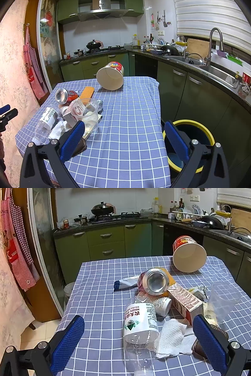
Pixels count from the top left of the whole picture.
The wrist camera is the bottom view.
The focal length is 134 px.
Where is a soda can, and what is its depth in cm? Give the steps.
Pixel: (155, 282)
Edges: (141, 281), (169, 283)
Size in pixels = sqrt((169 - 141)^2 + (283 - 281)^2) = 28 px
Physical size ≈ 6.7 cm
Depth = focal length * physical size / size in pixels = 134 * 6.7 / 28 = 32.1 cm
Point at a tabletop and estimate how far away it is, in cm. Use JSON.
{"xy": [99, 372], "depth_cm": 20.1}
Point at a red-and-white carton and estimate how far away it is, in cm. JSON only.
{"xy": [186, 301], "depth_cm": 28.1}
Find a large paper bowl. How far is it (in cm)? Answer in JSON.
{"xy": [189, 256], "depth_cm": 47.4}
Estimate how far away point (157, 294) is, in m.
0.31
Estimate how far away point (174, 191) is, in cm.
165.7
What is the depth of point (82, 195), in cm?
156.6
